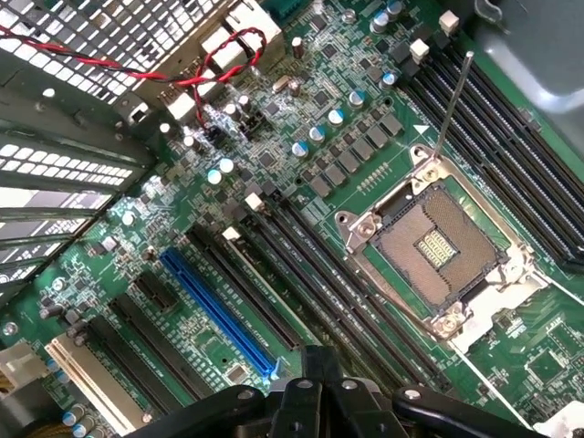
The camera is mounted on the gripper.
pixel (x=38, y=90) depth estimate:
13.2 cm
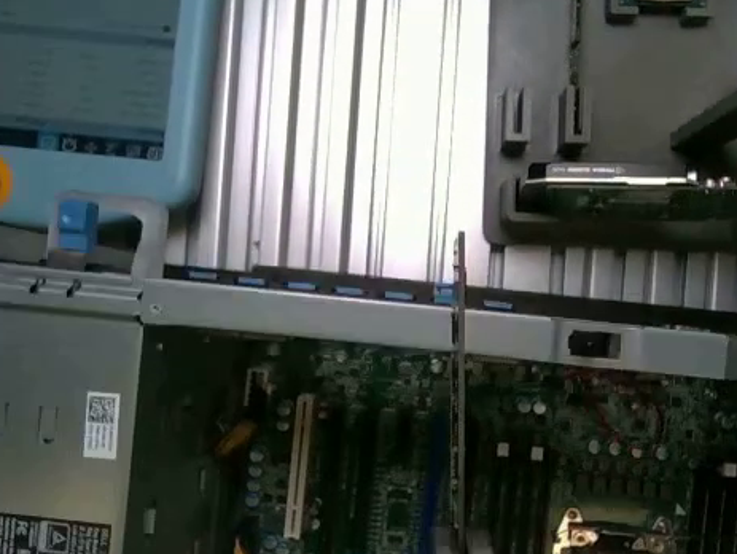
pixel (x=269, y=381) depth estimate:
38.9 cm
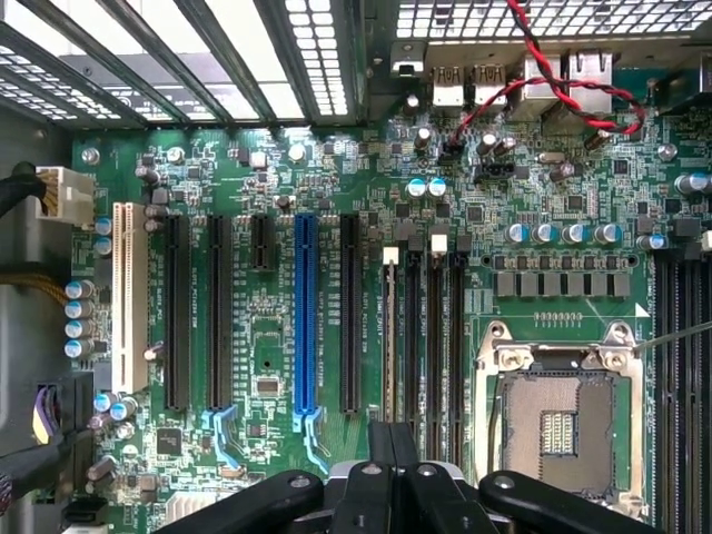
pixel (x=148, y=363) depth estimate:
20.8 cm
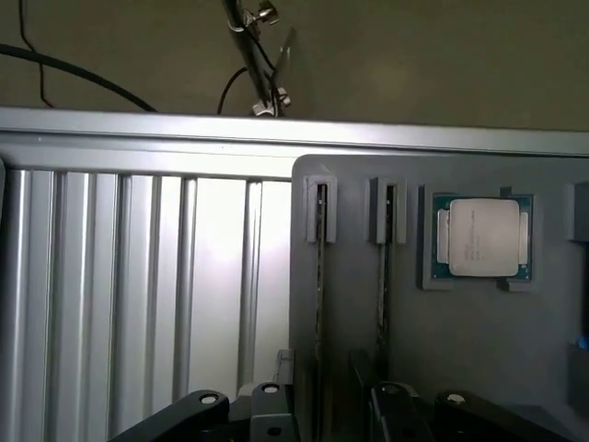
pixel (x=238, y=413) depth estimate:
9.1 cm
